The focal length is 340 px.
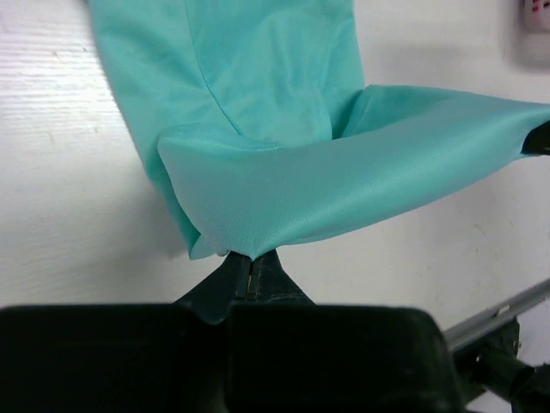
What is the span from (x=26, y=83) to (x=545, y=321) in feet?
2.669

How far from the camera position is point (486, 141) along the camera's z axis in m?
0.191

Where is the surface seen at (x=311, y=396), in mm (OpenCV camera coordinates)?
(4, 16, 30)

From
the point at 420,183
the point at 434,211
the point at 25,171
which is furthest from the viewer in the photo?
the point at 434,211

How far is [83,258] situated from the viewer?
0.253 meters

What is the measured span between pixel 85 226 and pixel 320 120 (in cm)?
21.4

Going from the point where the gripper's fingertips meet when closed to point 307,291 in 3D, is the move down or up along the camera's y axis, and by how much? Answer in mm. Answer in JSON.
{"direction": "down", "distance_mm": 68}

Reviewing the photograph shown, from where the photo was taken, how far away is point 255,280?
0.097m

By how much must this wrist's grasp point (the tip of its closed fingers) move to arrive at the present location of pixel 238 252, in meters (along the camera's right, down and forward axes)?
(-0.006, -0.001, -0.026)

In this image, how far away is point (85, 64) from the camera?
0.765ft

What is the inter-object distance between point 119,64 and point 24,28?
0.058 meters

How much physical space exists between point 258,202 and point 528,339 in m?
0.681

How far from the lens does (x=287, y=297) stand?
84mm

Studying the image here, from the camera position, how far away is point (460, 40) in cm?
39.4

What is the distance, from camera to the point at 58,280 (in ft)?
0.811

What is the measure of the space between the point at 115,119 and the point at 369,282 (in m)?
0.312

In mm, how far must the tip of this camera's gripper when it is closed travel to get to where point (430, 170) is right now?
99

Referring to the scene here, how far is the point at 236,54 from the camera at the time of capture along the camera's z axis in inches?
10.74

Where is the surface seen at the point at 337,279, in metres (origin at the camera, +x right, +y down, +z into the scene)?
(0.075, 0.076, 0.368)

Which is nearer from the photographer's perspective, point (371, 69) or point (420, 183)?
point (420, 183)

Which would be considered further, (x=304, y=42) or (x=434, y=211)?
(x=434, y=211)

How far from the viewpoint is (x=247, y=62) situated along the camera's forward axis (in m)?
0.277

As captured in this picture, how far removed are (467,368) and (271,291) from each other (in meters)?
0.559

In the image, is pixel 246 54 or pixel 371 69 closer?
pixel 246 54

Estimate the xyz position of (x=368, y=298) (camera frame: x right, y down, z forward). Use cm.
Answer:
(11.7, 10.4, 39.5)

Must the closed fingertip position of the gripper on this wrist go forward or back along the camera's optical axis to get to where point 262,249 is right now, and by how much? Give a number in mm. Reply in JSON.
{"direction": "back", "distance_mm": 23}

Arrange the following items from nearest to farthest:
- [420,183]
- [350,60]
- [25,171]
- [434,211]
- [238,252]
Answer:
[238,252], [420,183], [25,171], [350,60], [434,211]
